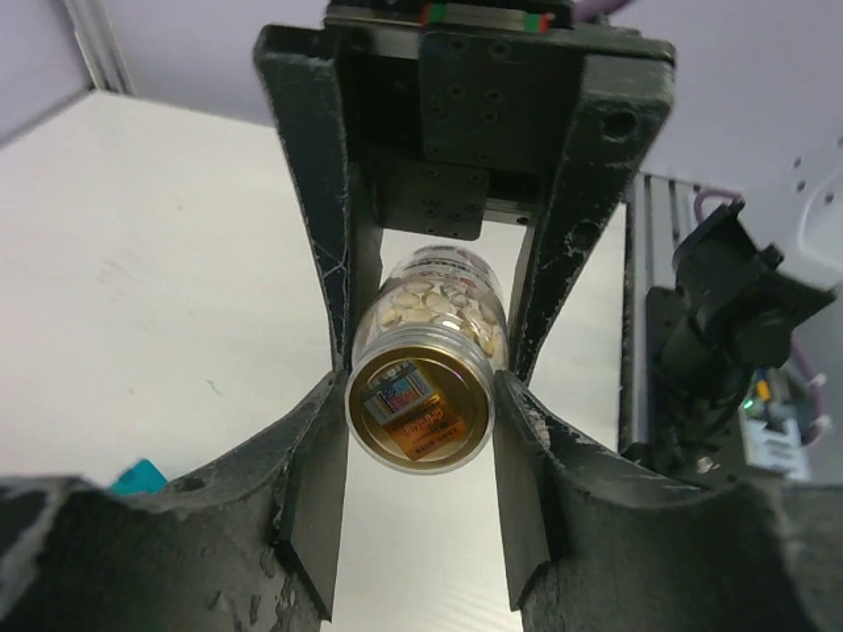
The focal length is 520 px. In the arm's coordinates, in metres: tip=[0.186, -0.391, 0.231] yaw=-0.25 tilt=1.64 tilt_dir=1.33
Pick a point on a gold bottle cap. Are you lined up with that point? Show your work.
Gold bottle cap: at (416, 404)
Where the gripper would land, going straight down: (421, 381)
Offset right in the image ≈ -0.001 m
Offset up in the image ≈ -0.012 m
Image right, in the arm's axes = (cos(yaw), sin(yaw)) = (cos(-0.25), sin(-0.25)) = (0.969, -0.247)
Image up, in the arm's axes = (-sin(yaw), cos(yaw)) = (0.247, 0.969)
Move = offset right × image right + offset up × image up = -0.001 × (0.969, -0.247) + (-0.012) × (0.247, 0.969) = (-0.004, -0.011) m
Target = tip + move = (0.186, -0.391) + (-0.004, -0.011) = (0.182, -0.402) m
Distance to move = √((-0.004)² + (-0.011)²) = 0.012 m
Lined up (within 0.02 m)? 0.012 < 0.02, so yes
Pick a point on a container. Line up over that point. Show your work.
Container: at (428, 352)
Where the gripper would land, going straight down: (421, 381)
Offset right in the image ≈ 0.001 m
Offset up in the image ≈ -0.006 m (as if seen from straight overhead; perspective puts the point's pixel above the landing spot)
Image right, in the arm's axes = (cos(yaw), sin(yaw)) = (cos(-0.25), sin(-0.25)) = (0.969, -0.247)
Image up, in the arm's axes = (-sin(yaw), cos(yaw)) = (0.247, 0.969)
Move = offset right × image right + offset up × image up = 0.001 × (0.969, -0.247) + (-0.006) × (0.247, 0.969) = (-0.001, -0.006) m
Target = tip + move = (0.186, -0.391) + (-0.001, -0.006) = (0.185, -0.397) m
Distance to move = √((-0.001)² + (-0.006)²) = 0.006 m
Lined up before the move (within 0.02 m)? 0.006 < 0.02, so yes
